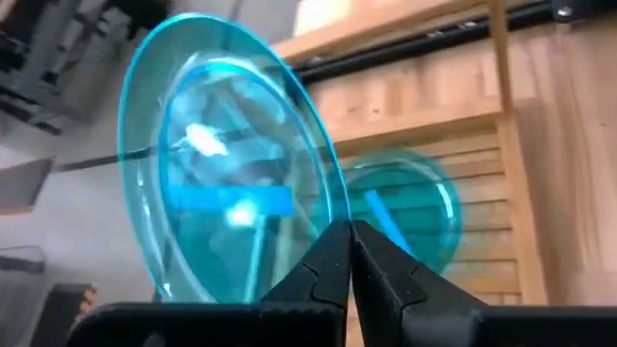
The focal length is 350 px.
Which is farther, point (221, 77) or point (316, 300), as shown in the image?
point (221, 77)

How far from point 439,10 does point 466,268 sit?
21.2cm

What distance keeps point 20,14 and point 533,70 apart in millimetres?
3664

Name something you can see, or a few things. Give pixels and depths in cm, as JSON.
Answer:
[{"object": "tilted teal plate", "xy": [228, 166], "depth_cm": 15.1}]

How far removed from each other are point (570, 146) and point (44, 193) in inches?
140.80

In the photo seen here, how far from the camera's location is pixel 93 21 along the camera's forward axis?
10.973 ft

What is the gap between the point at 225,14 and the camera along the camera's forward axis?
2.559 metres

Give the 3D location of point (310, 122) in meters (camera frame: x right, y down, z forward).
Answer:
(0.001, -0.018, 0.120)

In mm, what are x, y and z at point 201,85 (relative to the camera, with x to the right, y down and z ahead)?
(-47, -39, 155)

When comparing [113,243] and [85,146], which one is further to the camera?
[85,146]

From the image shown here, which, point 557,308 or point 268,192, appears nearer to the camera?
point 557,308

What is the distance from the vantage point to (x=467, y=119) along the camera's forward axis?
0.331m

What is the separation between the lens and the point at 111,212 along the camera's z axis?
2.268 m

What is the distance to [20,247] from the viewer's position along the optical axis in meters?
2.737

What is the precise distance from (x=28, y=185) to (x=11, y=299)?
1.045m

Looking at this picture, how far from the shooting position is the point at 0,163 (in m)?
3.669

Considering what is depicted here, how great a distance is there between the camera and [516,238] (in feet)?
0.912

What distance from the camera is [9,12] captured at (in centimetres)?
261.0
